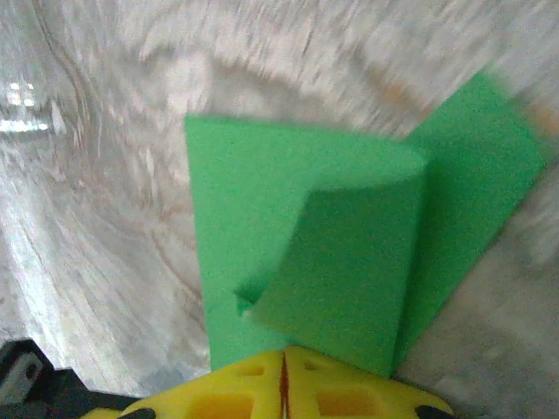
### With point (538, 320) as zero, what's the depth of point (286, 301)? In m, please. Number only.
0.036

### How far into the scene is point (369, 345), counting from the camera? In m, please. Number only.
0.073

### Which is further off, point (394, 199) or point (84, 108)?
point (84, 108)

